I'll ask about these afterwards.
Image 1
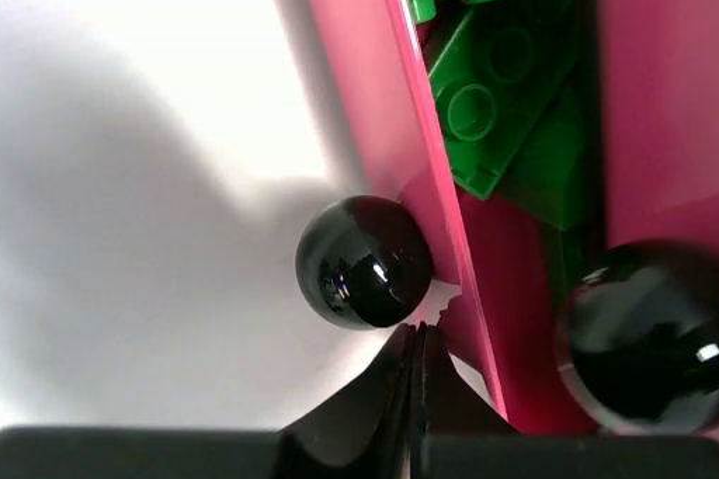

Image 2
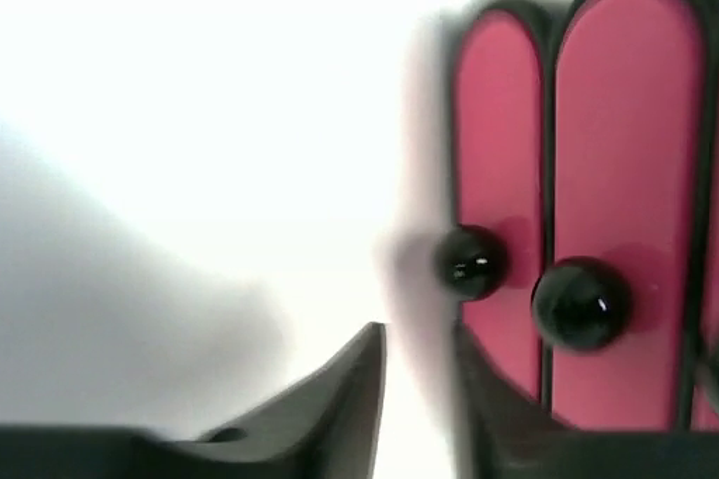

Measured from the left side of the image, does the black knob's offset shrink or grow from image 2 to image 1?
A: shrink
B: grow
A
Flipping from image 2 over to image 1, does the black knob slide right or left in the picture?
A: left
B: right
A
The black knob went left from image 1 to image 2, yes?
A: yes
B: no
B
